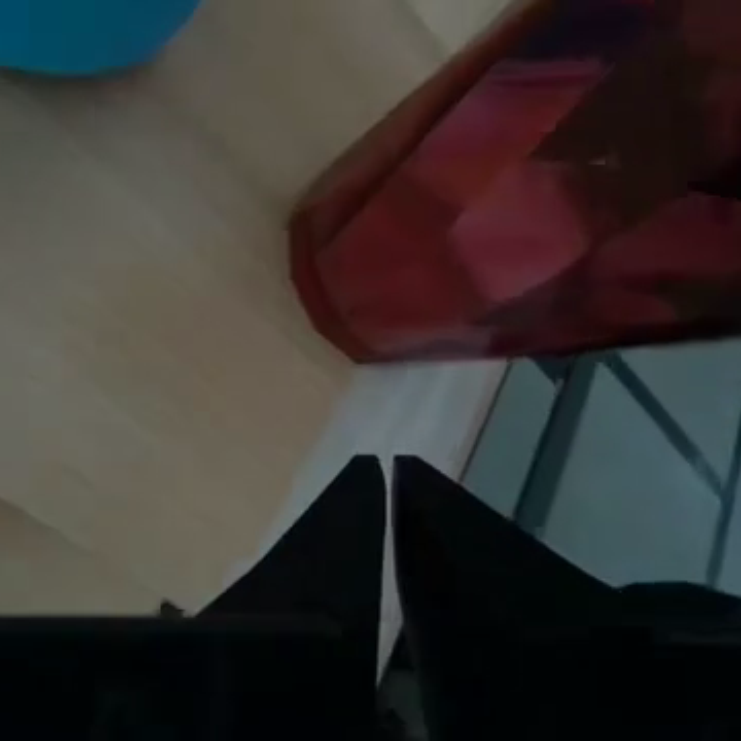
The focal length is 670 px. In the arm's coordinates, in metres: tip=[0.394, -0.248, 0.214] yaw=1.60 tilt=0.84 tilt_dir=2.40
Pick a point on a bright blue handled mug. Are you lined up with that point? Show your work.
Bright blue handled mug: pixel (52, 38)
Where the gripper would land if lowered vertically: (203, 504)
Error right in the picture ≈ -0.049 m
Error up in the picture ≈ 0.087 m
Picture right, in the arm's axes = (cos(yaw), sin(yaw)) = (cos(1.60), sin(1.60)) = (-0.029, 1.000)
Picture up, in the arm's axes = (-sin(yaw), cos(yaw)) = (-1.000, -0.029)
Move = error right * picture right + error up * picture up = -0.049 * (-0.029, 1.000) + 0.087 * (-1.000, -0.029) = (-0.086, -0.052) m
Target = tip + move = (0.394, -0.248) + (-0.086, -0.052) = (0.308, -0.300) m
Distance to move = sqrt((-0.086)^2 + (-0.052)^2) = 0.100 m
Lined up (within 0.02 m)? 0.100 >= 0.02, so no
